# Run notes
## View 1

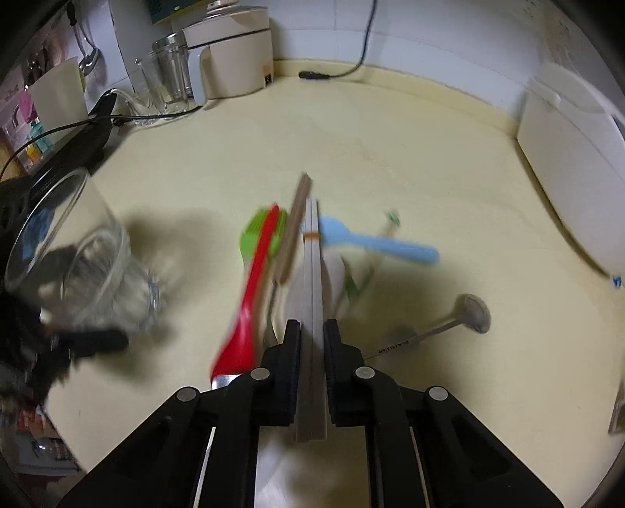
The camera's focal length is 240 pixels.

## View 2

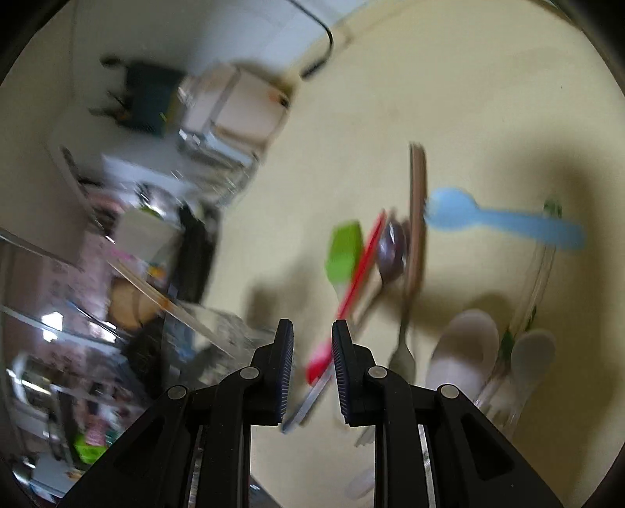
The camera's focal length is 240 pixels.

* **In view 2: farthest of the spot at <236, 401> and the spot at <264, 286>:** the spot at <264, 286>
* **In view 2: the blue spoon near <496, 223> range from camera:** 10.0cm
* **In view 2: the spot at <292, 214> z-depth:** 28.2cm
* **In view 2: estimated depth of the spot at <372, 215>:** 17.9cm
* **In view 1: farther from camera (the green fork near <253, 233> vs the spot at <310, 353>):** the green fork near <253, 233>
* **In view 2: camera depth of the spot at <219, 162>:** 51.3cm
